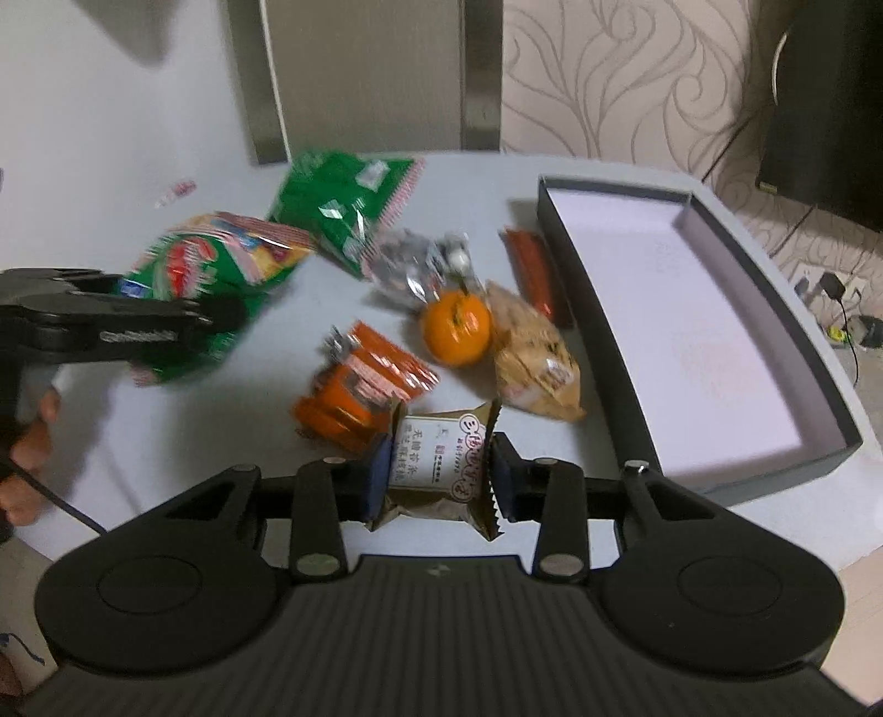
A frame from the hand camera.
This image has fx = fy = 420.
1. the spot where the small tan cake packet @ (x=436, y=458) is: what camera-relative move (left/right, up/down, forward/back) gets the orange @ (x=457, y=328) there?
1.1 cm to the left; 4.7 cm down; 9.9 cm back
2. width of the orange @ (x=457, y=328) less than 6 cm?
Yes
